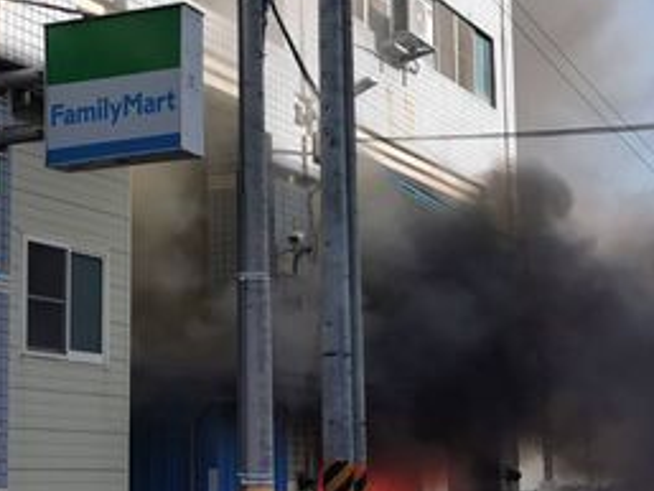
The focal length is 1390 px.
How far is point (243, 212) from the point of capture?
10734mm

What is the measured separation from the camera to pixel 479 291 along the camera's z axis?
19214mm

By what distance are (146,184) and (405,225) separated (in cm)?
452

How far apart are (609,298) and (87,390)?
36.1 ft

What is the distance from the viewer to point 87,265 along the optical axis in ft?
40.2

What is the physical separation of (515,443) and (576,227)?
3789mm

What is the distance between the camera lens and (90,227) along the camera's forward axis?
1228 centimetres

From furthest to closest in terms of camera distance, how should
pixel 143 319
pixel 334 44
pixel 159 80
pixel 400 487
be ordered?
pixel 400 487, pixel 143 319, pixel 334 44, pixel 159 80

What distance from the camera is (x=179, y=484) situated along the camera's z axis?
1544 centimetres

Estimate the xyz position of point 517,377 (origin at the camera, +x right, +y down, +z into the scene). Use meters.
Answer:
(2.75, 1.91, 19.87)

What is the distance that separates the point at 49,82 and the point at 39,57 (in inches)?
31.7

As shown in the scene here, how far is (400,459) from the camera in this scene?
1897 centimetres

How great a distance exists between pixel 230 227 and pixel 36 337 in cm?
437

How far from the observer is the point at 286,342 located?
52.4 feet

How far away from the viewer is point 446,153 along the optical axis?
20108 mm

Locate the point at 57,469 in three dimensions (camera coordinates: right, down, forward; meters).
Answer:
(-2.22, 1.85, 11.56)

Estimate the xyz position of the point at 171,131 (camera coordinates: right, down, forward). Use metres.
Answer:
(-1.12, -0.83, 10.22)

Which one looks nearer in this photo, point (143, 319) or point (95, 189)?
point (95, 189)

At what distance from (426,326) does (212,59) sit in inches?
219

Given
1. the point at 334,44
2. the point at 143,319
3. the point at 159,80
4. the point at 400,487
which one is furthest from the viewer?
the point at 400,487

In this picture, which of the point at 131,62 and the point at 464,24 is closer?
the point at 131,62

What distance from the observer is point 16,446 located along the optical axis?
1112 cm
